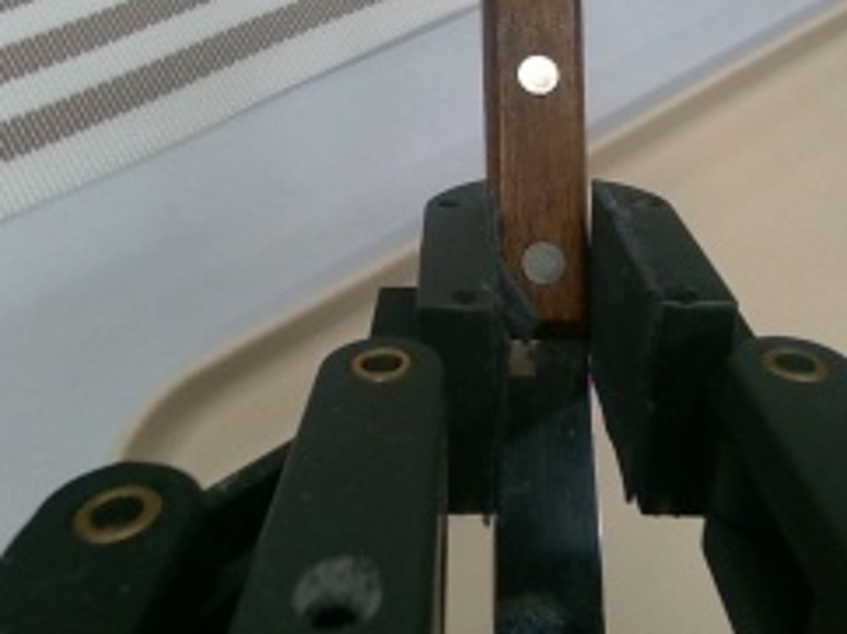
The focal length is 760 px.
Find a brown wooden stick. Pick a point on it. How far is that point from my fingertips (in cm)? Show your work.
Where the fingertips would meet: pixel (534, 282), depth ≈ 11.2 cm
Brown wooden stick: pixel (551, 141), depth ≈ 10.0 cm
Ahead = object depth − fingertip depth = 10.0 − 11.2 = -1.2 cm
Right of the fingertips ≈ 0.1 cm
Down from the fingertips ≈ -1.9 cm
Total distance = √(ahead² + right² + down²) = √((-1.2)² + 0.1² + (-1.9)²) = 2.2 cm
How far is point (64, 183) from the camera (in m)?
0.185
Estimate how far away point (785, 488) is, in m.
0.061
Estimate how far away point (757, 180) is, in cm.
21.3
